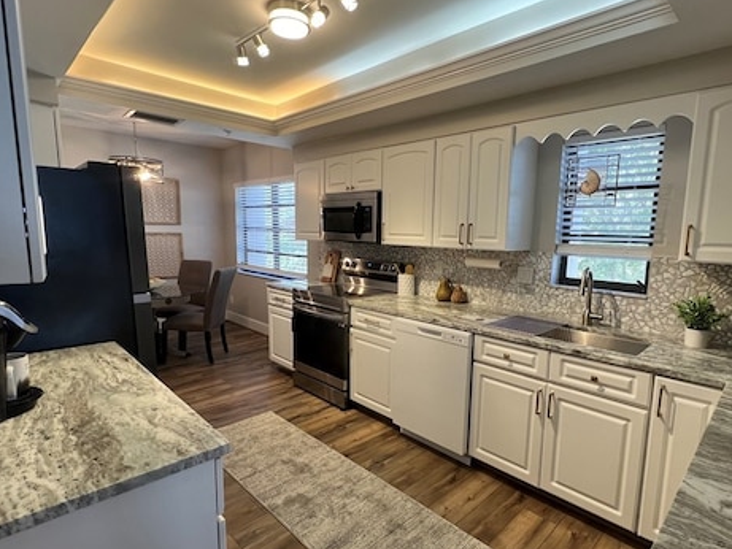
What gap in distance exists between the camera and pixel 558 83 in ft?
7.84

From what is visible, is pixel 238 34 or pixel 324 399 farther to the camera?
pixel 324 399

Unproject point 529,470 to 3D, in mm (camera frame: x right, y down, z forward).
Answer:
(934, 1115, 2247)

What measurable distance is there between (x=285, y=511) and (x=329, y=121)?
278 cm

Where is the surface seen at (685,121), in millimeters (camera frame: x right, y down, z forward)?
(1746, -834, 2156)

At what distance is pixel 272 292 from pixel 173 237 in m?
2.62

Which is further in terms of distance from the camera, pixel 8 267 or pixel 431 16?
pixel 431 16

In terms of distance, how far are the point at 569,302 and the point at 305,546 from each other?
2.10m

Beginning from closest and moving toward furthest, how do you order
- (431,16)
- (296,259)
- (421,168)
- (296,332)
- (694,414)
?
(694,414), (431,16), (421,168), (296,332), (296,259)

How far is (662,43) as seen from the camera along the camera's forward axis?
1.83m

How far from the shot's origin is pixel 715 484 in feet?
2.98

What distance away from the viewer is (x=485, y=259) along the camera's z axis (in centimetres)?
305

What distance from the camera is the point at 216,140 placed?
19.3 ft

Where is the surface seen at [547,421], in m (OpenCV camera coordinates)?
(0.99, 0.80, 2.15)

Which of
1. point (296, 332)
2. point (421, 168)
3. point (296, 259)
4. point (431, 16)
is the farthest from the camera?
point (296, 259)

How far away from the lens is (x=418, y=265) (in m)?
3.63

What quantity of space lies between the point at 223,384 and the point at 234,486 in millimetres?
1756

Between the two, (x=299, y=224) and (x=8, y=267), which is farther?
(x=299, y=224)

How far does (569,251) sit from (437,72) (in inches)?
55.4

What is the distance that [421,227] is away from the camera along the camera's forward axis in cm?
323

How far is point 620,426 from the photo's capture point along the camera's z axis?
187 centimetres

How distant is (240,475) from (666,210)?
2954 millimetres

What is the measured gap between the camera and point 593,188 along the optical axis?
2.51 meters
